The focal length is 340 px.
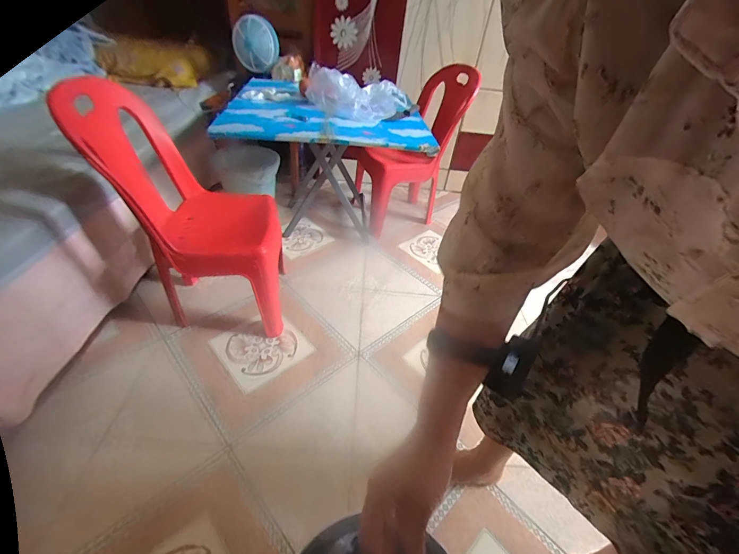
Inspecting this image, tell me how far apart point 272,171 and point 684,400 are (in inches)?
59.61

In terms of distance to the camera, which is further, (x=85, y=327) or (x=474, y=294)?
(x=85, y=327)

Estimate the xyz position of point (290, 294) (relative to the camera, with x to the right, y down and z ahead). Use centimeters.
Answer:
(-29.3, 6.4, 126.6)

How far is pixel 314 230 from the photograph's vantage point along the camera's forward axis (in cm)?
155.3

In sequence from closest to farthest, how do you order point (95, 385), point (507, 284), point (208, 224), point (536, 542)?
point (507, 284) → point (536, 542) → point (95, 385) → point (208, 224)

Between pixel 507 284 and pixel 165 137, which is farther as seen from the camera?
pixel 165 137

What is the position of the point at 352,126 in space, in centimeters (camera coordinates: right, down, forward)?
(-5.7, -51.2, 116.2)

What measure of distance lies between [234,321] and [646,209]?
111.6cm

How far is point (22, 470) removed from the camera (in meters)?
0.746

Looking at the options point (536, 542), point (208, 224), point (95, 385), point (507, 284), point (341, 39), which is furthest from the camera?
point (341, 39)

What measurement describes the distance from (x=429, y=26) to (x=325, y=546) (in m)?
1.976

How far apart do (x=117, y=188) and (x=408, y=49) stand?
1455 millimetres

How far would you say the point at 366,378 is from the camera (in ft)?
3.320

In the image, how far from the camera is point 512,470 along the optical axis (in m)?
0.829

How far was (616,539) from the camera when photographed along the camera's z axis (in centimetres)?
54.9

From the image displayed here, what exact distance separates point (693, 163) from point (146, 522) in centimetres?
100.7

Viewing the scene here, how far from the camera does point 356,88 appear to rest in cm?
124.1

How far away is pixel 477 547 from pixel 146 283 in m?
1.221

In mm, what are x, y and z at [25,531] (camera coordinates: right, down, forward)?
(-676, 501, 673)

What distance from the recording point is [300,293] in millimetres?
1286

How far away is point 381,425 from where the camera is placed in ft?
2.951

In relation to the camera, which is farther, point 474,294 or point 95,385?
point 95,385

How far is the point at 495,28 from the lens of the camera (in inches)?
61.71
